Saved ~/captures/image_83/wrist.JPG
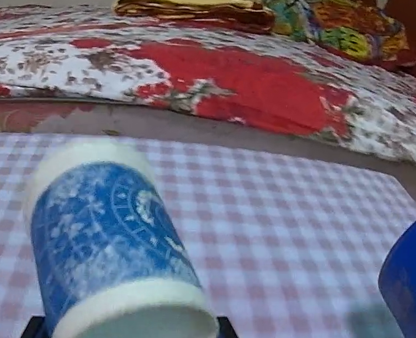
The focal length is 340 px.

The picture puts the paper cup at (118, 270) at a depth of eight centimetres.
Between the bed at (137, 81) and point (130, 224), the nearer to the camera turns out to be point (130, 224).
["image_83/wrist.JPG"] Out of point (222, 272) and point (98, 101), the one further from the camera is point (98, 101).
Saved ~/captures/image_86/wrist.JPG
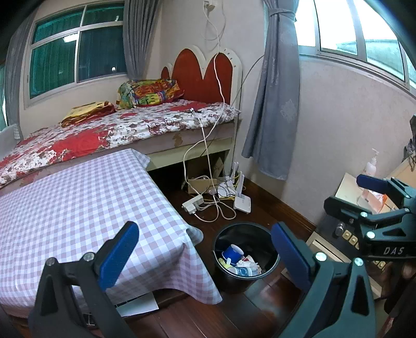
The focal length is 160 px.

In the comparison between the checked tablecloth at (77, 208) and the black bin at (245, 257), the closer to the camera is the checked tablecloth.
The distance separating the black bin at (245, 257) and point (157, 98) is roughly one hundred forty-five centimetres.
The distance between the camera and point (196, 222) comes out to eighty-eight centimetres.
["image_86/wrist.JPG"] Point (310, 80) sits fifty-five centimetres from the camera.
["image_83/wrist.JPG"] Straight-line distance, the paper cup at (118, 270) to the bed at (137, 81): thirty-eight centimetres.
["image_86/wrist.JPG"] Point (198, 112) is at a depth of ninety-one centimetres.
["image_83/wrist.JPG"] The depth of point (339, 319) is twenty-four centimetres.
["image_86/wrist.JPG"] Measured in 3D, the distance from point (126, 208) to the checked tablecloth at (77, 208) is sixteen centimetres.
